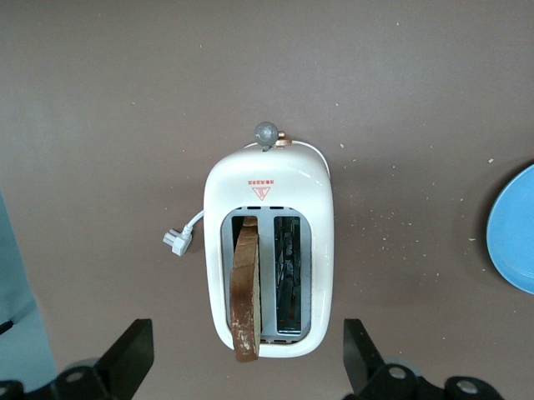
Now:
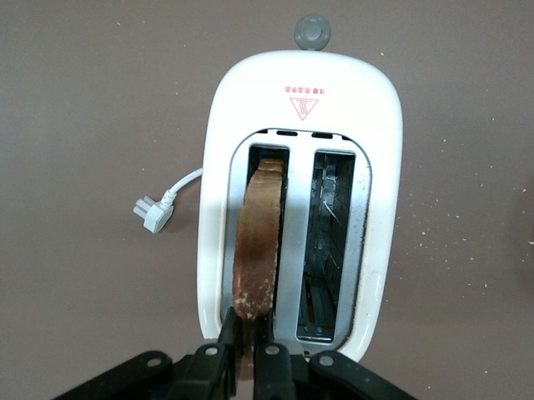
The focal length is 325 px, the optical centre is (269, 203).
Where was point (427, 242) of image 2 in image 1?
[388, 245]
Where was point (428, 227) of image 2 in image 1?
[387, 234]
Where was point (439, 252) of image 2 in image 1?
[398, 252]
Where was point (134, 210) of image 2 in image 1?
[164, 240]
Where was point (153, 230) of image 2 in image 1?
[179, 254]
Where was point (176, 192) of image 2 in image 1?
[192, 225]
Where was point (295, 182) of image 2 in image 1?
[264, 236]
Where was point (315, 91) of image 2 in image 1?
[267, 182]
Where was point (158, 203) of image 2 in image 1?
[180, 235]
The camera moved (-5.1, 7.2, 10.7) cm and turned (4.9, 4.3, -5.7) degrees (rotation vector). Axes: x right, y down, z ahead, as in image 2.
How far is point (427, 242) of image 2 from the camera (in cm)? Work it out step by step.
Same point in image 1: (388, 245)
Lens distortion: small
Corrected for the turn = (388, 245) rotated by (-4.9, -4.3, 5.7) degrees = (357, 283)
Disparity in x = 357 − 427 = -70 px
Pixels from centre = 357 − 269 = 88 px
Depth = (focal length × move right − pixels from centre × move ahead) ÷ disparity = (325 × (-5.1) − 88 × 10.7) ÷ (-70) = (-1657.5 − 941.6) ÷ (-70) = -2599.1 ÷ (-70) = 37.1 cm
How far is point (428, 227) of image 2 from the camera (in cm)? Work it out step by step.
Same point in image 1: (387, 234)
Lens distortion: small
Corrected for the turn = (387, 234) rotated by (-4.9, -4.3, 5.7) degrees = (357, 272)
Disparity in x = 357 − 428 = -71 px
Pixels from centre = 357 − 269 = 88 px
Depth = (focal length × move right − pixels from centre × move ahead) ÷ disparity = (325 × (-5.1) − 88 × 10.7) ÷ (-71) = (-1657.5 − 941.6) ÷ (-71) = -2599.1 ÷ (-71) = 36.6 cm
